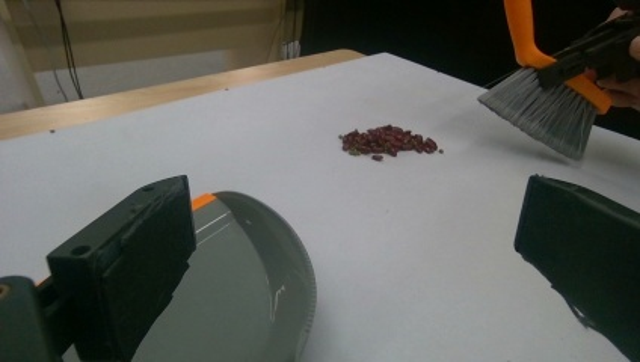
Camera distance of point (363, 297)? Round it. 21cm
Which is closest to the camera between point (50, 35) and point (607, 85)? Point (607, 85)
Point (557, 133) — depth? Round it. 37cm
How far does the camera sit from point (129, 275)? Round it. 6cm
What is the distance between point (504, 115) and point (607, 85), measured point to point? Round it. 11cm
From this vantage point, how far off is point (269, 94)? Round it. 45cm
